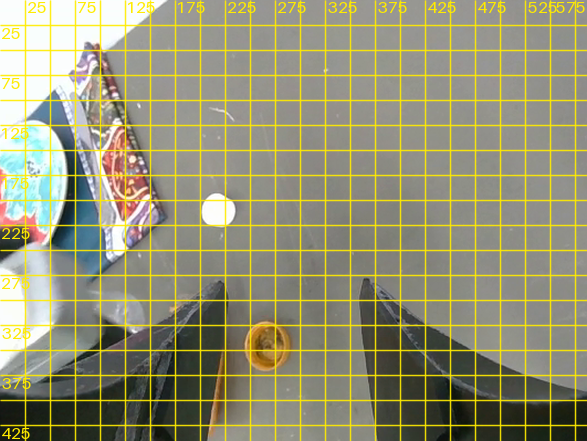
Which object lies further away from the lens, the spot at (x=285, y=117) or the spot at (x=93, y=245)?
Probably the spot at (x=93, y=245).
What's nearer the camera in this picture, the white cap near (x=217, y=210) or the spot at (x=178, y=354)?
The spot at (x=178, y=354) is closer.
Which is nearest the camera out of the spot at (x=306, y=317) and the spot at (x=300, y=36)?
It's the spot at (x=306, y=317).
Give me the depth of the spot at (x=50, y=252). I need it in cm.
That's 16.2 cm.
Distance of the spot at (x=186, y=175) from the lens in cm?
I'd say 47.0 cm.
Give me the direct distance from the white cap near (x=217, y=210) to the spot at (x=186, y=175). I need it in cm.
7.3 cm
